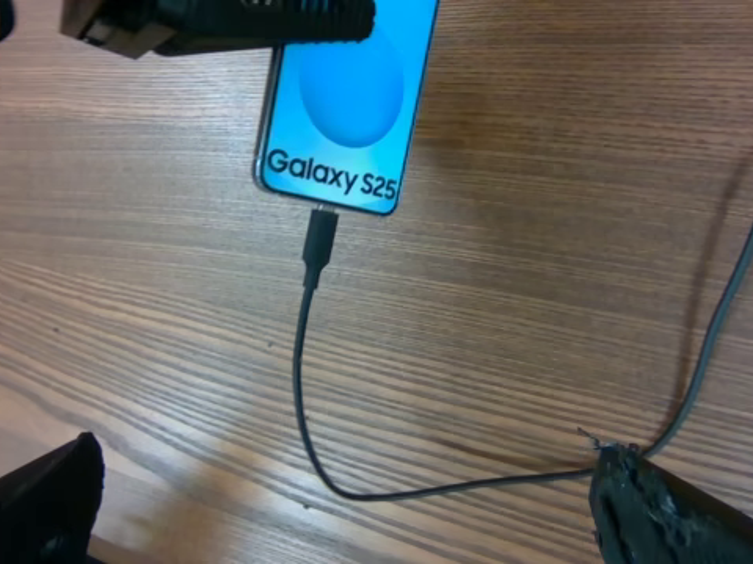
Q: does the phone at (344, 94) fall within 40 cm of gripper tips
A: yes
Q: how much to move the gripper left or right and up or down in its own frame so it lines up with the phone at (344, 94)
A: left by 0.2 cm, then up by 5.4 cm
